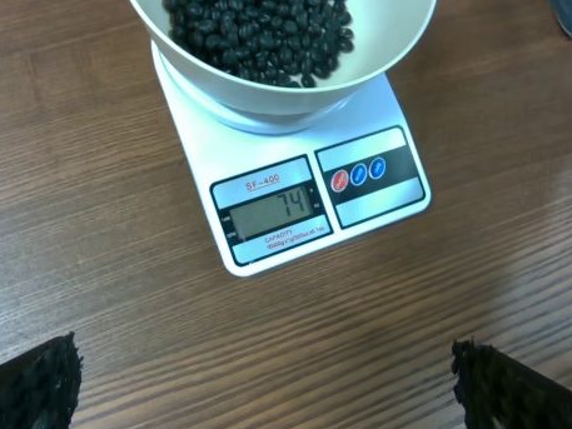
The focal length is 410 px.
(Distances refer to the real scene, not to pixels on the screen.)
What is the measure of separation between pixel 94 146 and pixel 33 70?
0.225ft

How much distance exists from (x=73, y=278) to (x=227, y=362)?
110 millimetres

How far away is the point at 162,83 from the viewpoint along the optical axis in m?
0.264

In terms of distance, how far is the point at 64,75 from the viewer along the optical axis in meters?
0.273

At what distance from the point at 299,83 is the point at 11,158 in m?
0.191

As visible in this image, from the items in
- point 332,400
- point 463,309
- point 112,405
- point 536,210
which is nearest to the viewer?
point 112,405

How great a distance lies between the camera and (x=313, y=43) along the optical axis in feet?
0.859

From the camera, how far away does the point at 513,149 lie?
32.5 centimetres

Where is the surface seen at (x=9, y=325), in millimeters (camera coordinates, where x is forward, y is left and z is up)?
(237, 166, -67)

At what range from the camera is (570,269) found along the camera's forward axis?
313 millimetres

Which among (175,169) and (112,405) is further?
(175,169)

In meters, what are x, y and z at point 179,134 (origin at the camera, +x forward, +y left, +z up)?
(0.259, 0.068, 0.051)

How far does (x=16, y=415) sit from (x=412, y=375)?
254 millimetres

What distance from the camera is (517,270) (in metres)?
0.304

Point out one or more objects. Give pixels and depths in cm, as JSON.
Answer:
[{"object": "display", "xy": [274, 214], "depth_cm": 26.0}, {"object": "scale", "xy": [253, 260], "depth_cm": 25.4}, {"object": "white bowl", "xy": [277, 98], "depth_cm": 19.4}]

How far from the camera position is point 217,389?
251 millimetres

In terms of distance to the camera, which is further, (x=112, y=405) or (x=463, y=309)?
(x=463, y=309)

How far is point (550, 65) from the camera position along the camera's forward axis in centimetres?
34.9
